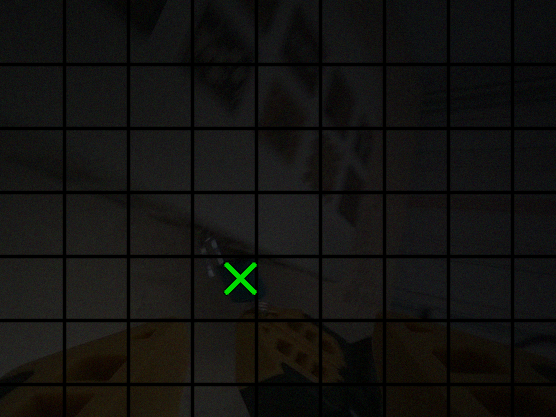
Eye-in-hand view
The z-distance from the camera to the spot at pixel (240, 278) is 8 inches.
